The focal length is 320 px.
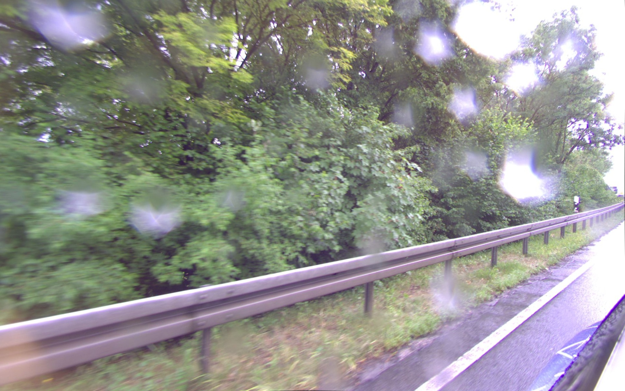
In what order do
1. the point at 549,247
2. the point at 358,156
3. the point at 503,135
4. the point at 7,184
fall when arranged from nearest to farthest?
the point at 7,184 < the point at 358,156 < the point at 549,247 < the point at 503,135

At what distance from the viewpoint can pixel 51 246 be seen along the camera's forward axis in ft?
9.45

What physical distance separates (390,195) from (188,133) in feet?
12.7

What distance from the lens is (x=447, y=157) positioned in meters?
9.27

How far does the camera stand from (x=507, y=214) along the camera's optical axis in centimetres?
991

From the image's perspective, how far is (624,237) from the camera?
34.8ft

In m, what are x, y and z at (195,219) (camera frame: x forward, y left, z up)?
(3.37, 1.18, -0.28)

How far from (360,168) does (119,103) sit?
4190 mm

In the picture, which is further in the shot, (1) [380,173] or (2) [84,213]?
(1) [380,173]

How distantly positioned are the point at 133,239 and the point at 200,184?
1.14 metres

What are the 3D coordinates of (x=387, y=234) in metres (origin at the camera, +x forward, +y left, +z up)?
(5.13, -1.26, -0.65)

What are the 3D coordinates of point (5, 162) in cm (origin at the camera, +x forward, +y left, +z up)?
(339, 318, 30)

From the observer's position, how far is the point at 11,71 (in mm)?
3703

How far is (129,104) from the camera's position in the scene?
517cm

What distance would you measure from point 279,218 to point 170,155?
7.68 feet

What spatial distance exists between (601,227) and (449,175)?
8.07 metres

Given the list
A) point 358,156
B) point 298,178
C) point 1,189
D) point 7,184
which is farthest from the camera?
point 358,156

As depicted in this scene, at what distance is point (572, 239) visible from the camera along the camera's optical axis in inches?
363

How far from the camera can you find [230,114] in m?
7.13

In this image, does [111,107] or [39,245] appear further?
[111,107]

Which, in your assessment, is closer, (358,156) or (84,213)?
(84,213)

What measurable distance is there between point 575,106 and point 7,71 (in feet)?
74.9

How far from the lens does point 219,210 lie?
10.6ft
